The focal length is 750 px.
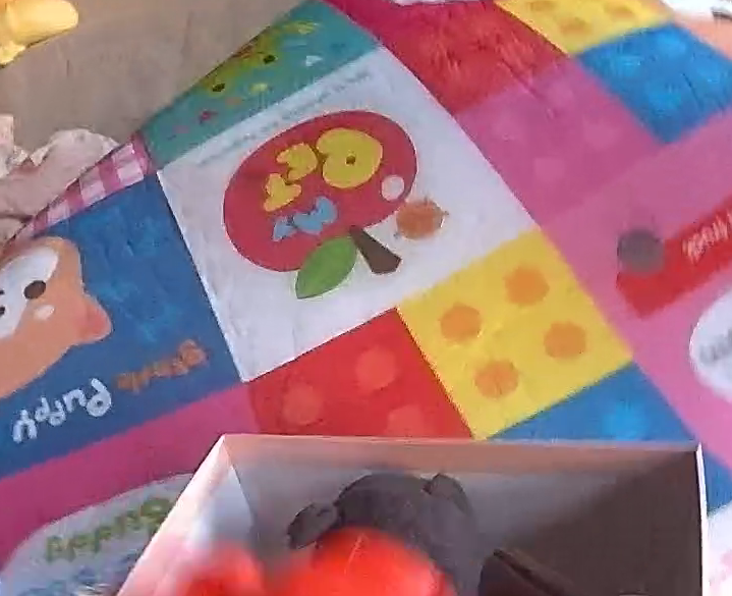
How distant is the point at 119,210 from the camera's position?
1.734 feet

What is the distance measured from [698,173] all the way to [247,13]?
910 mm

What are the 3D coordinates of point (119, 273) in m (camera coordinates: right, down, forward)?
(-0.164, -0.018, 0.491)

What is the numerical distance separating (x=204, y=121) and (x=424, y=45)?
17.6 centimetres

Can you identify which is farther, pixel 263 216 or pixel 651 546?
pixel 263 216

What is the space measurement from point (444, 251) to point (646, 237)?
0.12 meters

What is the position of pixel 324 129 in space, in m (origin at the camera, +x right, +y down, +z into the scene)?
(-0.027, -0.117, 0.522)

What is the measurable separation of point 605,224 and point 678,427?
13.1cm

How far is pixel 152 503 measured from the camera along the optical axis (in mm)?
384

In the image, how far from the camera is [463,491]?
26.7 centimetres

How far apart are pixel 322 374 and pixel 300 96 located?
0.755ft

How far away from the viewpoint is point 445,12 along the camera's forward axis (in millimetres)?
565

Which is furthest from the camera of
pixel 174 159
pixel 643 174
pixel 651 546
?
pixel 174 159

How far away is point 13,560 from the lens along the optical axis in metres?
0.36

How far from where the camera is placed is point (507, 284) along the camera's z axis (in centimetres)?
43.1

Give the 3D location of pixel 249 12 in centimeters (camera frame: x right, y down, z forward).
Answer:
(-17.2, -46.3, 115.9)

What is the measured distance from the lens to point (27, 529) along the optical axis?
377 millimetres

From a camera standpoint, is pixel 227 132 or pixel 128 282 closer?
pixel 128 282

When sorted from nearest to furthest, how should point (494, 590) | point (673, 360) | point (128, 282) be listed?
point (494, 590), point (673, 360), point (128, 282)

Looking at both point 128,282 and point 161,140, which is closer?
point 128,282

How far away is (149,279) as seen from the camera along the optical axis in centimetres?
48.5

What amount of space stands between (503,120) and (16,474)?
374mm

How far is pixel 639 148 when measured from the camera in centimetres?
44.8
